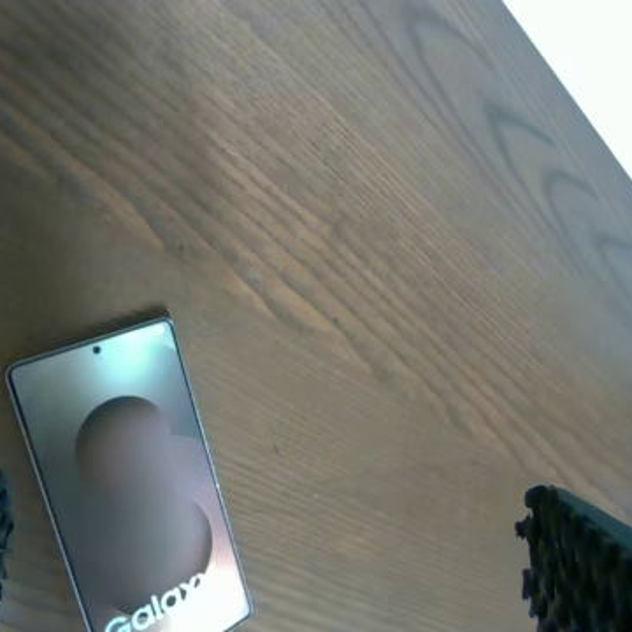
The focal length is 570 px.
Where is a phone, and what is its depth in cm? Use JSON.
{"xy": [102, 395], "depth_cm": 25.5}
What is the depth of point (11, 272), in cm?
24.3
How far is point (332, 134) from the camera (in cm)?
35.9
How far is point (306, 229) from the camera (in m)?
0.343
